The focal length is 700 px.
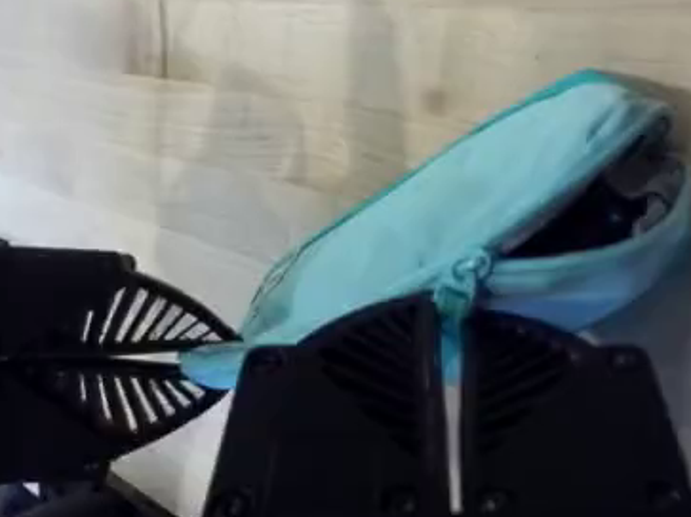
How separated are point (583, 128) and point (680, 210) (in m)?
0.040

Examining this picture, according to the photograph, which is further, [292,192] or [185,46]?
[185,46]

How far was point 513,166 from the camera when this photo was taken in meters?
0.217

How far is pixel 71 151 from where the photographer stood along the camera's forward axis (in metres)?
0.517

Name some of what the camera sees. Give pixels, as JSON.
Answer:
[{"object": "pouch", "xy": [473, 208]}]

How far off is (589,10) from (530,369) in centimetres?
16.8

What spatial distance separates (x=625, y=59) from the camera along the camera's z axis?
0.806ft

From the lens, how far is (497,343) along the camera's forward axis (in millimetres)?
158

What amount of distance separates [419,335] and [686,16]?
0.159 m

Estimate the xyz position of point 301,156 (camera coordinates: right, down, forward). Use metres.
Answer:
(-0.022, -0.053, 0.365)

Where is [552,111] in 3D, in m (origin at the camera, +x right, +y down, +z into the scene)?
(0.067, -0.048, 0.219)

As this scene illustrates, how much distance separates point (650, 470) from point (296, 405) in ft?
0.220

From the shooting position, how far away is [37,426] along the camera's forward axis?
26.8 cm

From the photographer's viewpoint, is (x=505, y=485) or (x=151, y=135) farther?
(x=151, y=135)

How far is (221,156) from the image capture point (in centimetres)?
40.9

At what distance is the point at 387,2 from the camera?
0.316m

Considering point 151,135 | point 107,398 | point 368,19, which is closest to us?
point 107,398

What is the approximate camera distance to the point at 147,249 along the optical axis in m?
0.470
